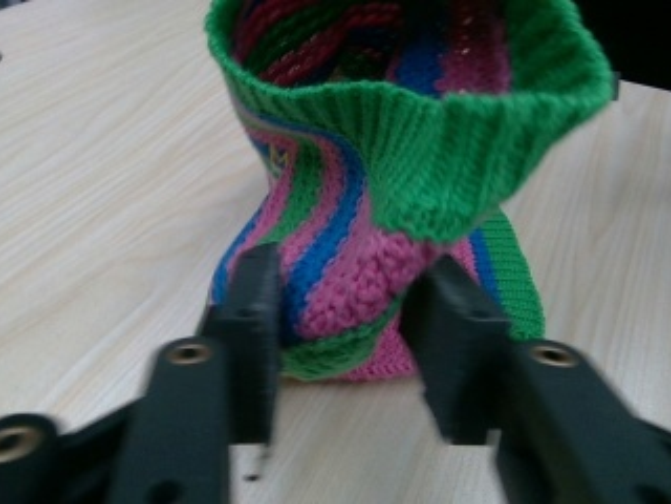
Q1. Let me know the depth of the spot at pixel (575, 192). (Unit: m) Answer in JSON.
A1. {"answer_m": 0.262}

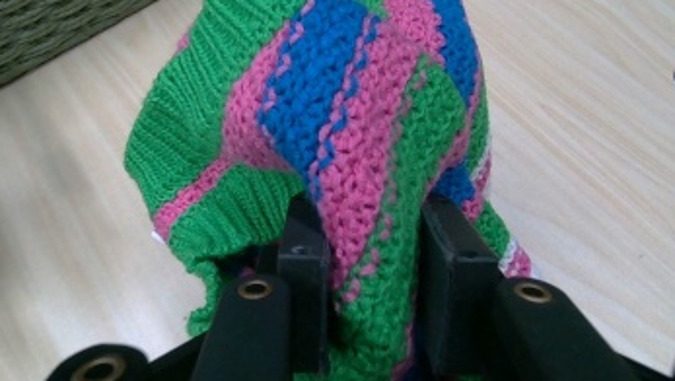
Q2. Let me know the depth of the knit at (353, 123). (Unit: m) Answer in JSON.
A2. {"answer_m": 0.081}

